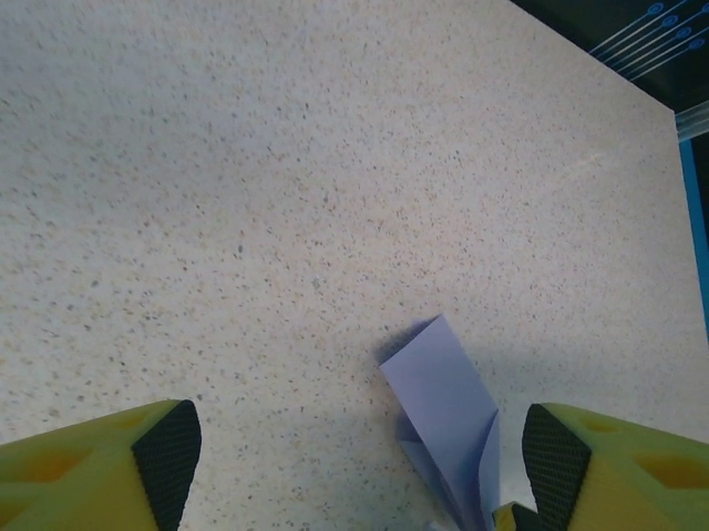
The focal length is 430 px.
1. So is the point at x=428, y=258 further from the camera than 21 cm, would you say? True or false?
true
